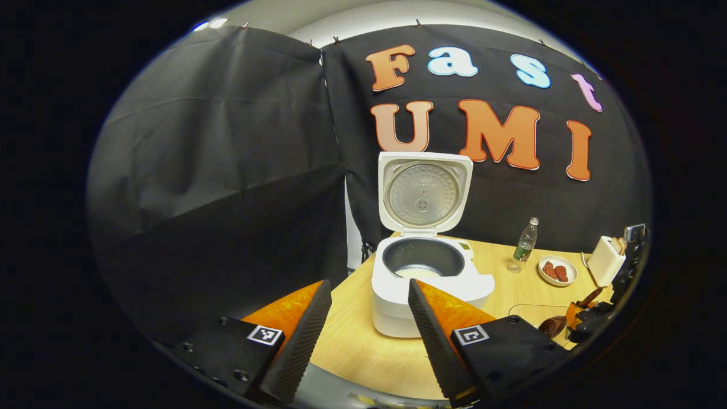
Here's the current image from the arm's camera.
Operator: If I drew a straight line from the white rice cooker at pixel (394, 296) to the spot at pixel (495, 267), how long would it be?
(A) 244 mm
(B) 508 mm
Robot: (B)
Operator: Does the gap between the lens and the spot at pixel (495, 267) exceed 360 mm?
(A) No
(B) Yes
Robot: (B)
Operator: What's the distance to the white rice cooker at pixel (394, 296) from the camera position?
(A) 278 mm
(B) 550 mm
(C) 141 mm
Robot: (A)
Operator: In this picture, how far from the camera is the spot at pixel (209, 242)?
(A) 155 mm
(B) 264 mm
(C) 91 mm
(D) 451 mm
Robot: (D)
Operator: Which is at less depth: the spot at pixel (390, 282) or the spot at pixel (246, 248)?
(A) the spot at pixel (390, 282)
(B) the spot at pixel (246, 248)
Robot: (A)
